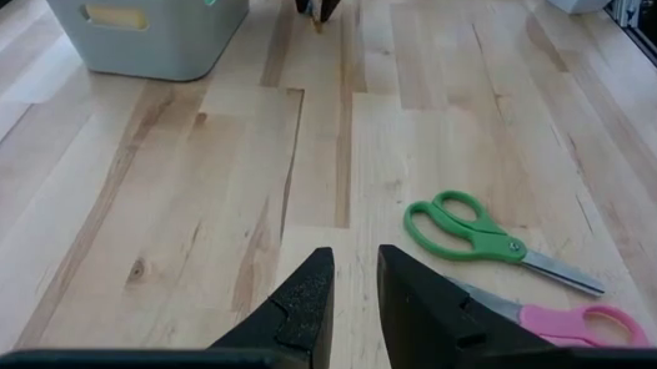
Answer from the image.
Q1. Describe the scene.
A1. A light wooden surface with visible grain and knots holds two pairs of scissors on the right, one with green handles and one with pink. A grey bin with a handle opening sits at the upper left, and other items are partly visible along the top edge. The black jaws of a gripper reach in from the bottom.

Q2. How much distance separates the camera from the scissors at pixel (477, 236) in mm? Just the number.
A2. 263

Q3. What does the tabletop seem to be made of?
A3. Light-coloured wood

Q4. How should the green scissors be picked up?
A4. By the handles, keeping the blades closed

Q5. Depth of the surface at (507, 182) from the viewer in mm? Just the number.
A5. 306

